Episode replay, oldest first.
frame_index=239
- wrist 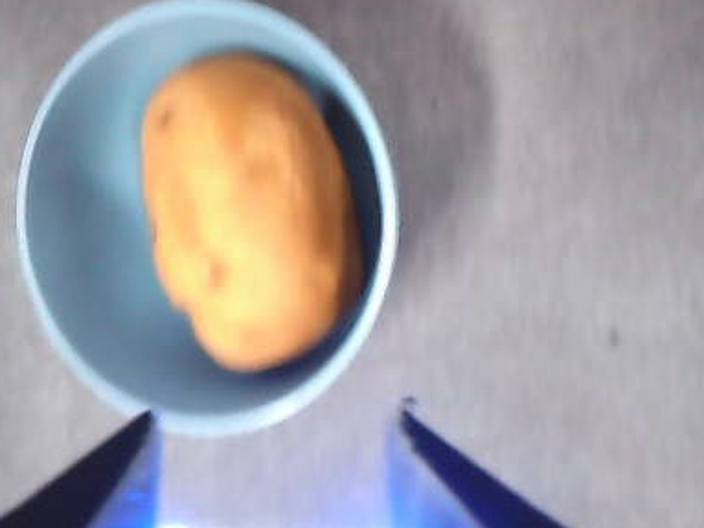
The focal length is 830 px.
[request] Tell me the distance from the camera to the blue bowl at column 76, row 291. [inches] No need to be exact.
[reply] Approximately 10in
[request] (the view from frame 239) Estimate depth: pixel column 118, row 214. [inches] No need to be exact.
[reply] Approximately 11in
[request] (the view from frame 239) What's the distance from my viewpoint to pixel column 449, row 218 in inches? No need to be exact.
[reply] Approximately 10in
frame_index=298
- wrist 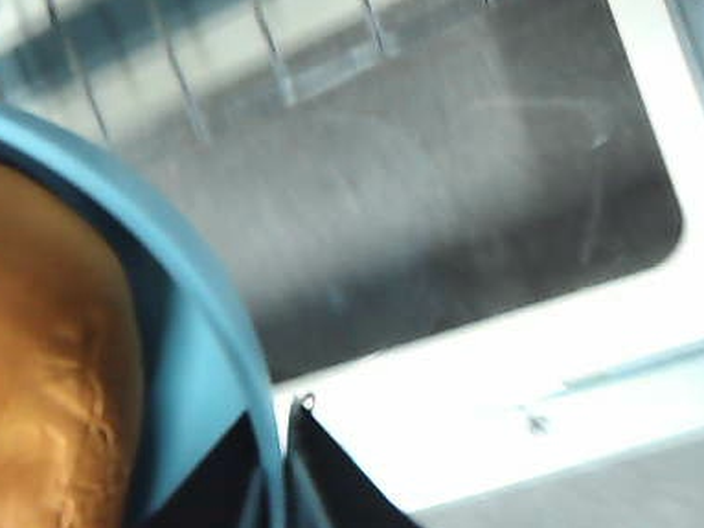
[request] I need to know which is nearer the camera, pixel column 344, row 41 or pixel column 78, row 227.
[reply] Pixel column 78, row 227
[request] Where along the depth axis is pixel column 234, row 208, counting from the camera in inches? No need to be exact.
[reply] Approximately 11in
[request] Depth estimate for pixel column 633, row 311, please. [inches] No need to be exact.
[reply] Approximately 9in
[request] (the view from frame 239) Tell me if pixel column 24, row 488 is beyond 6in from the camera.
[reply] Yep
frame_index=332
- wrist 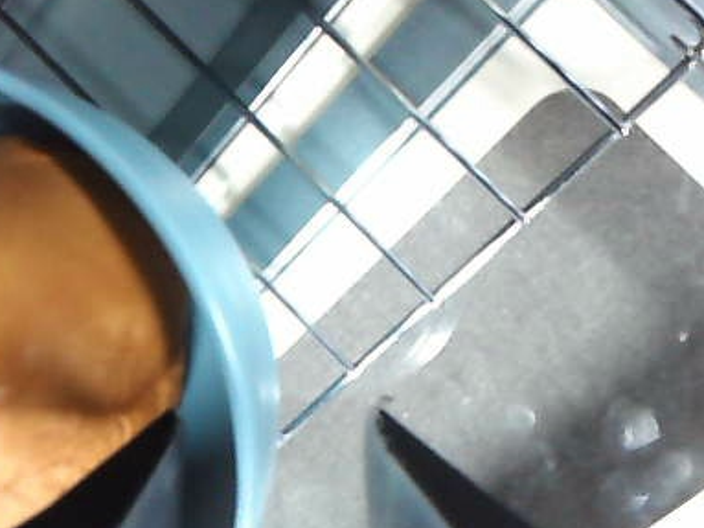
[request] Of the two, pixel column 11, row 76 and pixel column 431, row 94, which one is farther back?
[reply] Pixel column 431, row 94
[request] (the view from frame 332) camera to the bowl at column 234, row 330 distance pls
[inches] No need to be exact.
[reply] Approximately 5in
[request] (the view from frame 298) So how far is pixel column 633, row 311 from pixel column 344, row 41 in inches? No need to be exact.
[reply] Approximately 5in
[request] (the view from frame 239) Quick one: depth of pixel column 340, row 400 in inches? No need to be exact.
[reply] Approximately 11in
